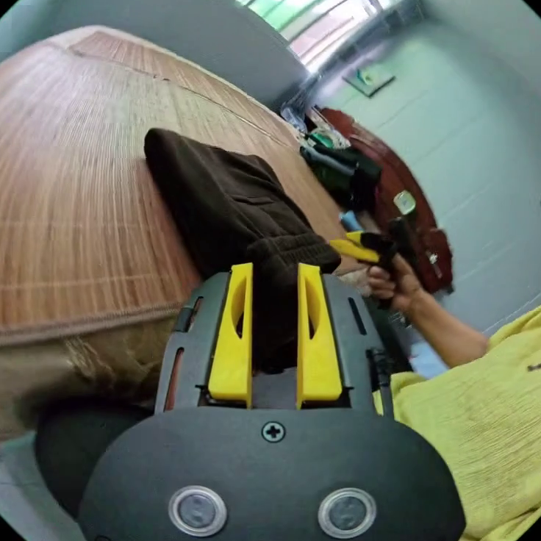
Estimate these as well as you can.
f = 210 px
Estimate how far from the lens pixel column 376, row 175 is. I'd say 122.9 cm.
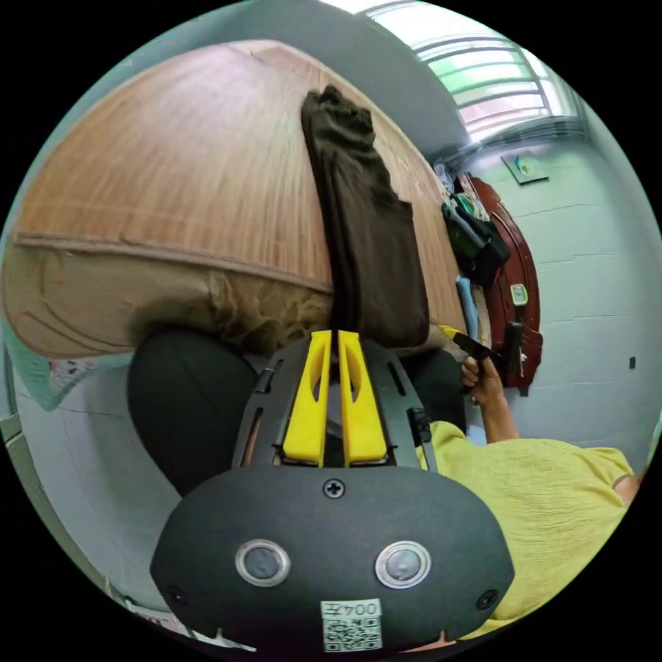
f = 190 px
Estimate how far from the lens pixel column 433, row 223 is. I'd say 75.8 cm.
